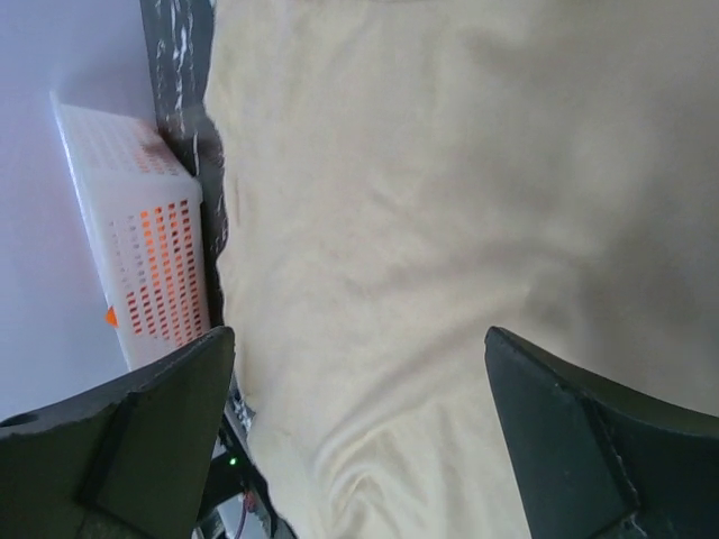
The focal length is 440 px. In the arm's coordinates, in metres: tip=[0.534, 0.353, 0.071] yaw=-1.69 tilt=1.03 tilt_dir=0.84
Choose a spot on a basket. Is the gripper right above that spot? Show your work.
Basket: at (146, 270)
Where the gripper would land: (471, 292)
Offset right in the picture ≈ -0.361 m
Offset up in the picture ≈ -0.078 m (measured parallel to the ground, though from here the point appears above the landing spot)
Picture right, in the arm's axes = (cos(yaw), sin(yaw)) = (cos(-1.69), sin(-1.69)) = (-0.119, -0.993)
Picture up, in the arm's axes = (-sin(yaw), cos(yaw)) = (0.993, -0.119)
Move = offset right × picture right + offset up × picture up = -0.361 × (-0.119, -0.993) + (-0.078) × (0.993, -0.119) = (-0.034, 0.368) m
Goal = tip + move = (0.534, 0.353) + (-0.034, 0.368) = (0.500, 0.721) m
Distance to move = √((-0.034)² + 0.368²) = 0.370 m
Lined up (within 0.02 m)? 0.370 ≥ 0.02, so no
